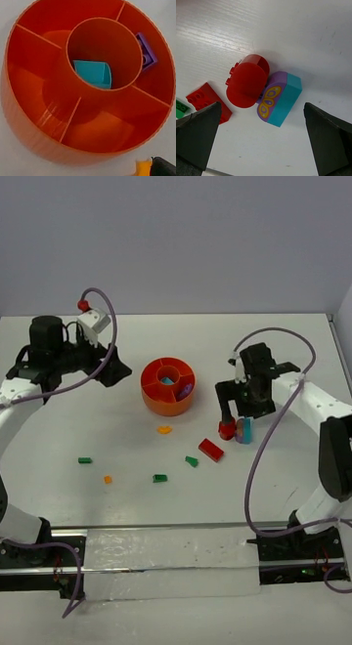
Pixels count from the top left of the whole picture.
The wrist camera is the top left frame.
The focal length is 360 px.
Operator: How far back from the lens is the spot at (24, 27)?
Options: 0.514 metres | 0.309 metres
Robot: 0.309 metres
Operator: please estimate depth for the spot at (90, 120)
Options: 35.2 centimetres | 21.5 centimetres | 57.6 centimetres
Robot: 35.2 centimetres
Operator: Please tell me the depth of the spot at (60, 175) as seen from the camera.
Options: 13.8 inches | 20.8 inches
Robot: 13.8 inches
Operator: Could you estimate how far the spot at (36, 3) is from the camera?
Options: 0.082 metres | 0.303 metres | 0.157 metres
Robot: 0.303 metres
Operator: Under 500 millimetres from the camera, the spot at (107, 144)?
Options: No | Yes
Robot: Yes
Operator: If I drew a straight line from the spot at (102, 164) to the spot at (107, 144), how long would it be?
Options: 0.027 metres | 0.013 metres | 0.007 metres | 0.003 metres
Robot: 0.027 metres
